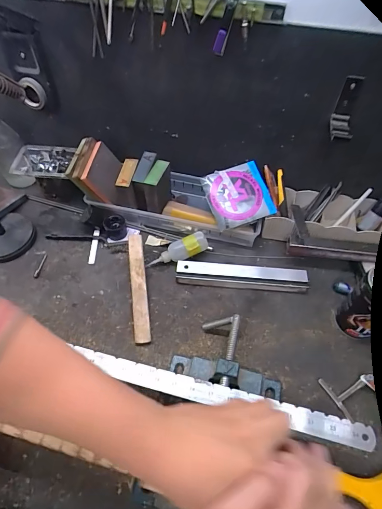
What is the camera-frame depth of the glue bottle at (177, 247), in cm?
59.0
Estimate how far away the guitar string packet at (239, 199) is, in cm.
59.2
